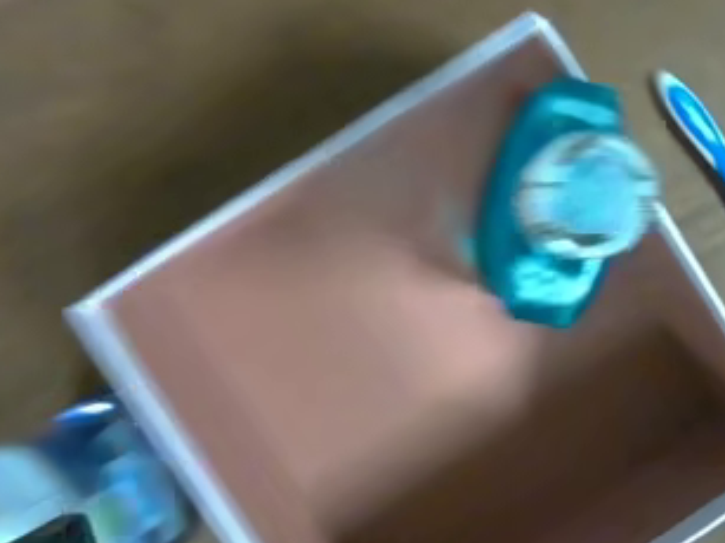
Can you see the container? Yep
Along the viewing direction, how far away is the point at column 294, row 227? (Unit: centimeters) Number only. 36.3
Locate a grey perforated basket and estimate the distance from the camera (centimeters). No grey perforated basket visible
